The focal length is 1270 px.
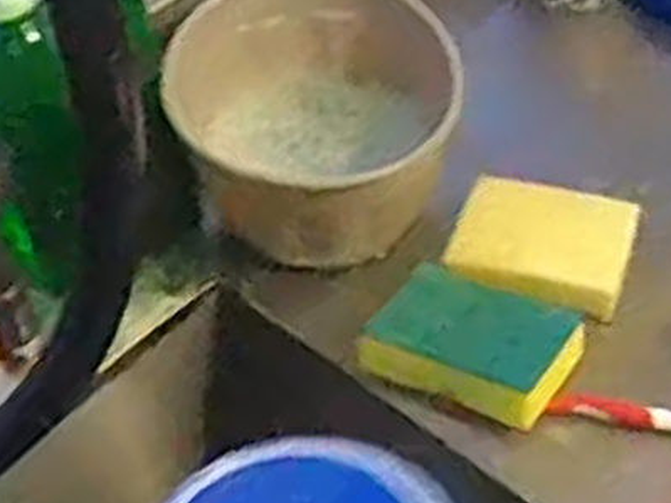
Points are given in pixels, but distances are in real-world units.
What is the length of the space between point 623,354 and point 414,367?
16.3 cm

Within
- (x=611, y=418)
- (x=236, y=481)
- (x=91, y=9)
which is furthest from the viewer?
(x=611, y=418)

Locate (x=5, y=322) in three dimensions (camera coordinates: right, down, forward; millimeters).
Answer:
(-181, 39, 703)

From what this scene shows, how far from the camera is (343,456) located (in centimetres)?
50.4

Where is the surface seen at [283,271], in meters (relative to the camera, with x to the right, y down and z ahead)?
(-0.031, 0.012, 0.756)

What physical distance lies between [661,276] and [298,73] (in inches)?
10.40

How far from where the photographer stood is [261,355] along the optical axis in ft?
2.49

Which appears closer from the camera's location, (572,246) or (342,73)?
(572,246)

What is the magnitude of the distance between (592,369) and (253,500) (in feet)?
1.20

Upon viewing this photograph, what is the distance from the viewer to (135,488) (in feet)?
4.10

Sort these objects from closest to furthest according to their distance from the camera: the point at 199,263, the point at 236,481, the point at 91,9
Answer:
the point at 91,9, the point at 236,481, the point at 199,263

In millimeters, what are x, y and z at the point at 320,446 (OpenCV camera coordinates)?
(-6, 78, 507)

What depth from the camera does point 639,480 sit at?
0.66 m

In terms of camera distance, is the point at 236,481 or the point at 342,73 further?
the point at 342,73

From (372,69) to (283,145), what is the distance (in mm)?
91

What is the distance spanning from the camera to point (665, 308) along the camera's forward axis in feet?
2.51

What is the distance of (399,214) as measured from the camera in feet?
2.40

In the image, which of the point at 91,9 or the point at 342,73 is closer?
the point at 91,9

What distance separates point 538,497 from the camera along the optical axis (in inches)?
25.78

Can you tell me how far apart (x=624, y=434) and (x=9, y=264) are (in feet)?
1.12

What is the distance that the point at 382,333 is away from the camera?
0.68m

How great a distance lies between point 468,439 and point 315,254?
0.14 meters

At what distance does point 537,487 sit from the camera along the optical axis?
0.66m
